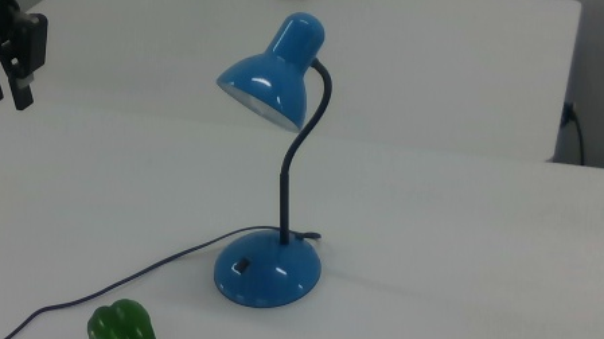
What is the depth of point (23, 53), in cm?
79.6
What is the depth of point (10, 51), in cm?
81.2
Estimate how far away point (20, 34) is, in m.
0.785
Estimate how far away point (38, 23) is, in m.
0.786
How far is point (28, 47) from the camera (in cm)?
78.9
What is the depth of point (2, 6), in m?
0.781
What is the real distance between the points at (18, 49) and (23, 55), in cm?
2.7
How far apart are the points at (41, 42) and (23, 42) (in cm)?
2.1
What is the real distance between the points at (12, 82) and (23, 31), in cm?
6.8
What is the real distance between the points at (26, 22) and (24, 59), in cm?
4.1
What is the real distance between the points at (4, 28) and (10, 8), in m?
0.020
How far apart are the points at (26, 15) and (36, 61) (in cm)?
5.0
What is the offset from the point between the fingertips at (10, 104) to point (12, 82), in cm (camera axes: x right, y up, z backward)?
1.1, 1.9, 3.5
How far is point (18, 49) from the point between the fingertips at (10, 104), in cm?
6.9
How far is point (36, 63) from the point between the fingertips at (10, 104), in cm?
7.0
